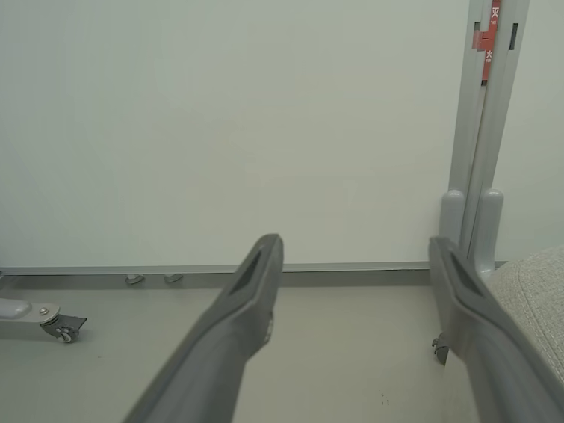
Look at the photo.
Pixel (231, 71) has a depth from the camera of 57.1 cm.
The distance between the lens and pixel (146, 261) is 79.1 cm.
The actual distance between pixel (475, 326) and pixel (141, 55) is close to 62.3 cm.
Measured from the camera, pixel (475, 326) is 7.3 cm away.
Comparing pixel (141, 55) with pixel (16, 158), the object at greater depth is pixel (16, 158).
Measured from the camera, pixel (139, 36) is 57.0 cm away.
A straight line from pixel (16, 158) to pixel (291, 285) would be 55.3 cm long.
